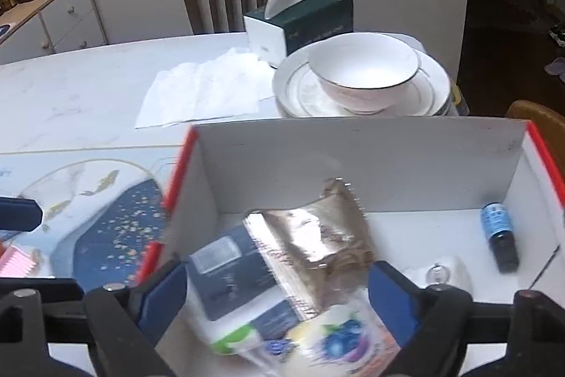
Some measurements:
- Is it the colourful snack bag or the white bowl that's farther from the camera?
[A] the colourful snack bag [B] the white bowl
- B
- Does the crumpled silver foil packet measure wider than 130 mm across?
[A] Yes [B] No
- B
- Which of the dark blue carton or the red cardboard box is the shorter distance from the camera?
[A] the red cardboard box [B] the dark blue carton
- B
- What is the depth value of the small blue-labelled bottle?
[A] 560 mm [B] 314 mm [C] 176 mm [D] 98 mm
- B
